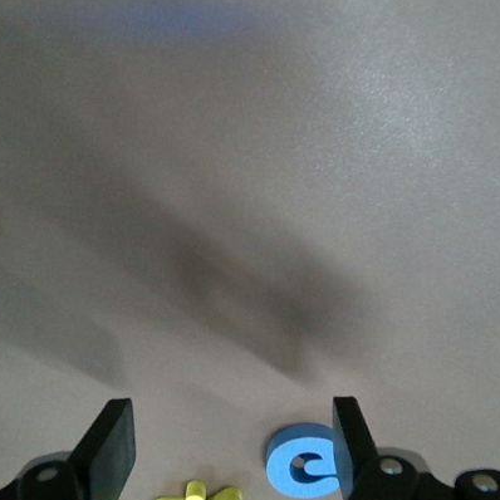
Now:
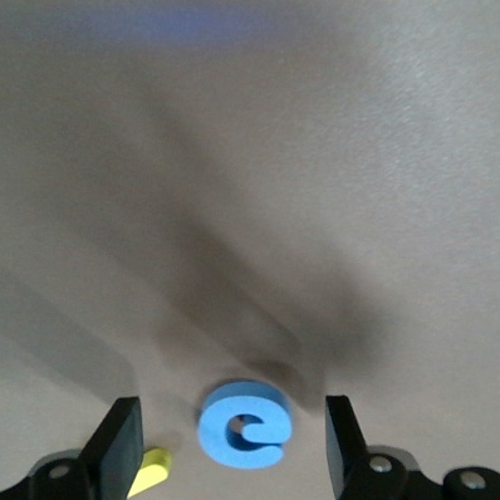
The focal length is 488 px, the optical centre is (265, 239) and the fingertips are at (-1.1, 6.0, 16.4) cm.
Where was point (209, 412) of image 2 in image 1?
[275, 454]
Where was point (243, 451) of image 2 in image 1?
[306, 483]
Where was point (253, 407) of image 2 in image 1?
[312, 446]
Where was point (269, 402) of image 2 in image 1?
[324, 441]
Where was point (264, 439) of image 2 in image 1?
[323, 471]
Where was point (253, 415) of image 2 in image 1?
[313, 453]
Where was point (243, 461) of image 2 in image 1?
[307, 492]
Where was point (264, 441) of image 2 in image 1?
[323, 473]
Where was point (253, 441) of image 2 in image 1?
[314, 474]
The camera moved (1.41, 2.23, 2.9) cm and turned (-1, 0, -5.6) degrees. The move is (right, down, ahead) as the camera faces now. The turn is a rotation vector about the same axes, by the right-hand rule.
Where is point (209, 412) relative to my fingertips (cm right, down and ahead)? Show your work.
In image 1: (275, 454)
Lens distortion: small
Corrected for the turn = (275, 454) rotated by (1, 0, 5.6) degrees = (254, 444)
Parallax in x = 254 - 209 = 45 px
Pixels from centre = 254 - 265 = -11 px
Depth = (focal length * move right - pixels from centre * move ahead) / parallax = (488 * 1.41 - (-11) * 2.9) / 45 = (688.08 - (-31.9)) / 45 = 719.98 / 45 = 16.0 cm
Right of the camera = (x - centre x) * depth / focal length = (209 - 265) * 16.0 / 488 = -1.8 cm
Down from the camera = (y - centre y) * depth / focal length = (412 - 239) * 16.0 / 488 = 5.7 cm
Offset = (right, down, depth) - fingertips = (-1.8, 5.7, 16.0) - (-1.1, 6.0, 16.4) = (-0.7, -0.3, -0.4) cm
Is that point where the fingertips would close? yes
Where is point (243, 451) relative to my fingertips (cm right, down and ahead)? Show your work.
In image 1: (306, 483)
Lens distortion: small
Corrected for the turn = (306, 483) rotated by (1, 0, 5.6) degrees = (282, 475)
Parallax in x = 282 - 243 = 39 px
Pixels from centre = 282 - 265 = 17 px
Depth = (focal length * move right - pixels from centre * move ahead) / parallax = (488 * 1.41 - 17 * 2.9) / 39 = (688.08 - 49.3) / 39 = 638.78 / 39 = 16.4 cm
Right of the camera = (x - centre x) * depth / focal length = (243 - 265) * 16.4 / 488 = -0.7 cm
Down from the camera = (y - centre y) * depth / focal length = (451 - 239) * 16.4 / 488 = 7.1 cm
Offset = (right, down, depth) - fingertips = (-0.7, 7.1, 16.4) - (-1.1, 6.0, 16.4) = (0.4, 1.1, 0.0) cm
Is that point where the fingertips would close? maybe
